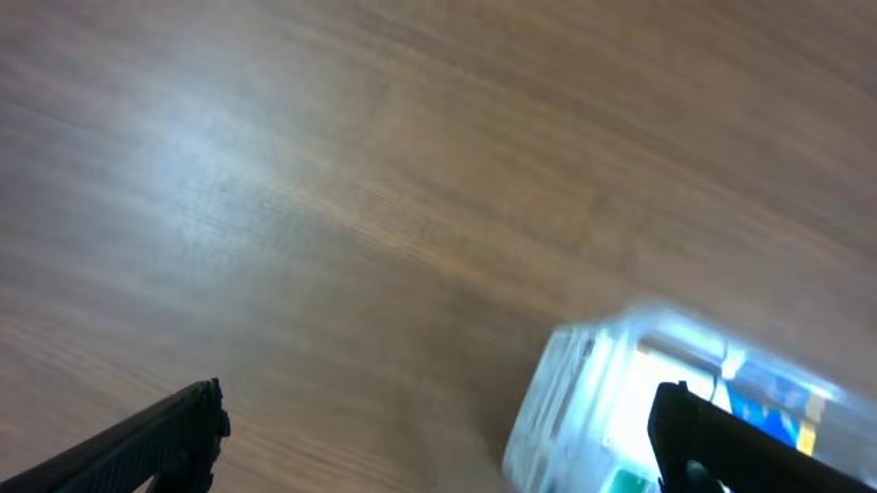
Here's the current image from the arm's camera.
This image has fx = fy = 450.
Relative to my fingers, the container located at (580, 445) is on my right.
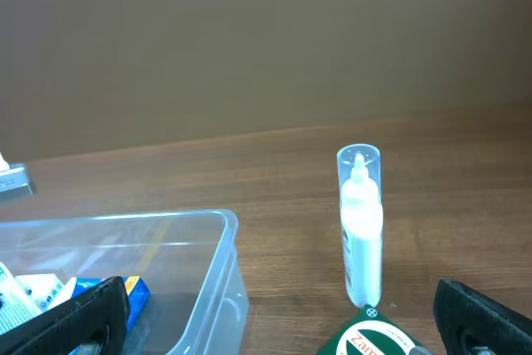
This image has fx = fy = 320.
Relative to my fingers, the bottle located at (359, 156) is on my right.
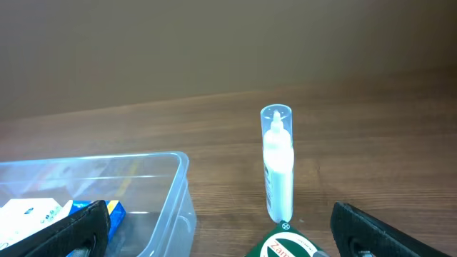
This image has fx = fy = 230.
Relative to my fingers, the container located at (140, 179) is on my left.
